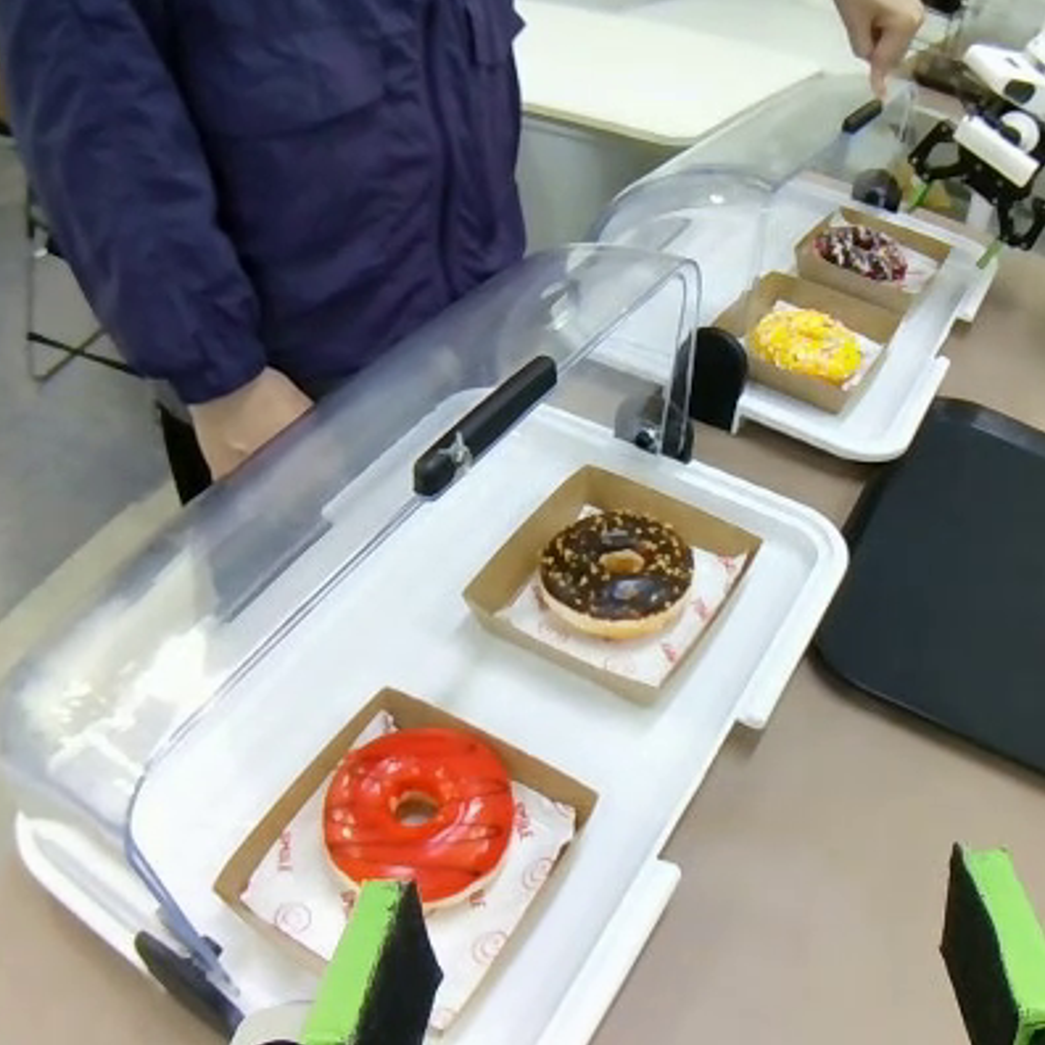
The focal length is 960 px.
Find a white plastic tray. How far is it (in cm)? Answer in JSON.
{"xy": [397, 626], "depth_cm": 55.0}
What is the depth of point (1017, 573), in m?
0.646
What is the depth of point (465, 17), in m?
0.612
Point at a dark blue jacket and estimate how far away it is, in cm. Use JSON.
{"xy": [267, 138], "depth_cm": 54.3}
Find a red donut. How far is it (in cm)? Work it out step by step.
Position in the image: (418, 808)
Edges: (325, 818), (513, 818)
Span in the image = 513 - 325 = 188 px
Actual span ≈ 9.0 cm
Depth = focal length × actual span / span in the image = 960 × 9.0 / 188 = 46.0 cm
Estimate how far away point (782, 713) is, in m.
0.544
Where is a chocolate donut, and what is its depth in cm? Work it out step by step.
Position in the image: (618, 571)
Edges: (539, 575), (692, 575)
Span in the image = 692 - 539 = 153 px
Actual span ≈ 9.1 cm
Depth = focal length × actual span / span in the image = 960 × 9.1 / 153 = 57.1 cm
